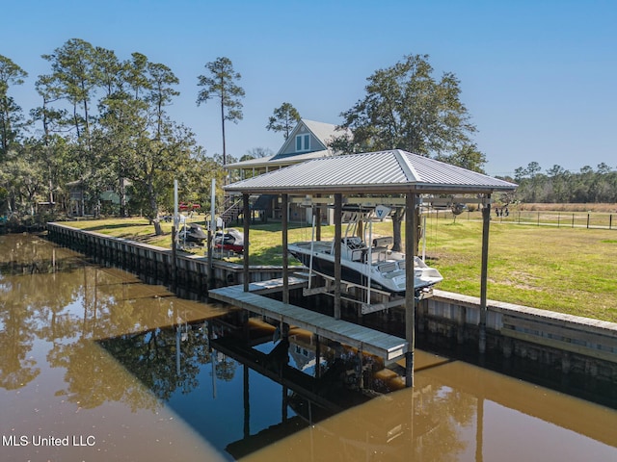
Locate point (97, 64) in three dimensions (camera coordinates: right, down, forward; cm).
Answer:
(-2000, -1588, 3994)

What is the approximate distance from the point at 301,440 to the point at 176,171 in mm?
18148

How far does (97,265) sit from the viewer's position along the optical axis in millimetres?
22219

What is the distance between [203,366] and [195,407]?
79.1 inches

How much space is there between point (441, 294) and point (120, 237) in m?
20.2

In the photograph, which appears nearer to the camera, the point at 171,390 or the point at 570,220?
the point at 171,390

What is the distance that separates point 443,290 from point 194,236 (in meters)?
12.6

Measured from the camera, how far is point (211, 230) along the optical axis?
15430mm

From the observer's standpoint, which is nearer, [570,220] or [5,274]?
[5,274]

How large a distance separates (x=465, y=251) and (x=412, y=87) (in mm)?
6688

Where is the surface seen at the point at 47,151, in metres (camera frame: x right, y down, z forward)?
(-23.60, -7.20, 38.06)

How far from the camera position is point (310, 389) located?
8.52 m

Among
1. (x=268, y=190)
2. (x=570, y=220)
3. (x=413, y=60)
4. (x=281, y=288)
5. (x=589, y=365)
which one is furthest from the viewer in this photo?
(x=570, y=220)

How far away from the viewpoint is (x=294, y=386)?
28.4 ft

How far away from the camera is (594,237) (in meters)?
20.2

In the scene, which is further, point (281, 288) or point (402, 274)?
point (281, 288)

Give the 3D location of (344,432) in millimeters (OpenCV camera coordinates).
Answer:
(595, 3325, 6926)

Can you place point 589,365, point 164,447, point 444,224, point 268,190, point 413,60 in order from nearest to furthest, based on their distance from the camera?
point 164,447, point 589,365, point 268,190, point 413,60, point 444,224

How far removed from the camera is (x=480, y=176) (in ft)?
31.8

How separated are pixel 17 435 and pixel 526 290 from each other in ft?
37.3

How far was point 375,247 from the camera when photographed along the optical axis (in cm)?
1072

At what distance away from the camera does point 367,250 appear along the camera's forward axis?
33.4 ft

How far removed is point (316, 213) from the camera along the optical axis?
11.3 m
